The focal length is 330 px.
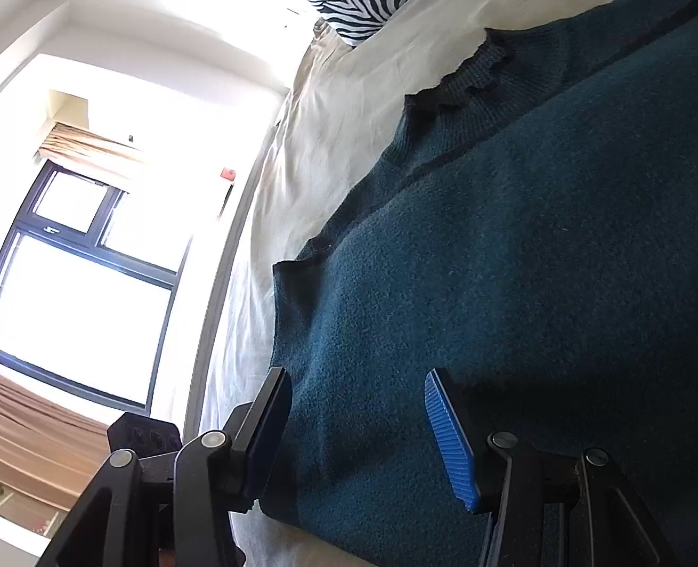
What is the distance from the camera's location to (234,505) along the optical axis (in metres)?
0.064

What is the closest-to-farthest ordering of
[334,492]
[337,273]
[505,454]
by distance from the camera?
[505,454]
[334,492]
[337,273]

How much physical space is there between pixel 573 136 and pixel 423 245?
0.103m

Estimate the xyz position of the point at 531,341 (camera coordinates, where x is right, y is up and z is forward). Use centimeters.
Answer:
(6.9, -2.2, 11.0)

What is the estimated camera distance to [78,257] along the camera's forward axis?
1958mm

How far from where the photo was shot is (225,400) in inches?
19.50

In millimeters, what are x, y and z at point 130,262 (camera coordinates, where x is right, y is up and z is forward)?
(-1755, 184, 2215)

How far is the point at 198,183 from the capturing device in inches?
97.36

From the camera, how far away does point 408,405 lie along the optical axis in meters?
0.158

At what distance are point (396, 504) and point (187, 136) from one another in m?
2.580

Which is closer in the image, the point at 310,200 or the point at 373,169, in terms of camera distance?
the point at 373,169

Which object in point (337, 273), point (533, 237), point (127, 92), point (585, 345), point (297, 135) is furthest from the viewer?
point (127, 92)

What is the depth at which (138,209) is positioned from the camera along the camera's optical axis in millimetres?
2298

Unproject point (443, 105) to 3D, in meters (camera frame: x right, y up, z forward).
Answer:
(0.070, 0.136, 0.217)

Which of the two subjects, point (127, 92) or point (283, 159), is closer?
point (283, 159)

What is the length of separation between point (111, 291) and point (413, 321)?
8.801 ft

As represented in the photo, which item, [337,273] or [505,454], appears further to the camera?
[337,273]

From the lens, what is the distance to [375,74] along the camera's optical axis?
38.0 cm

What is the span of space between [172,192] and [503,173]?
281.3 cm

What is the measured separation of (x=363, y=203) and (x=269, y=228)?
0.996ft

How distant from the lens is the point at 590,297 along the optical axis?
0.312 feet

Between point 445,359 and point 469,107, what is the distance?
17.0 cm

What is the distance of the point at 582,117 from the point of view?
118mm
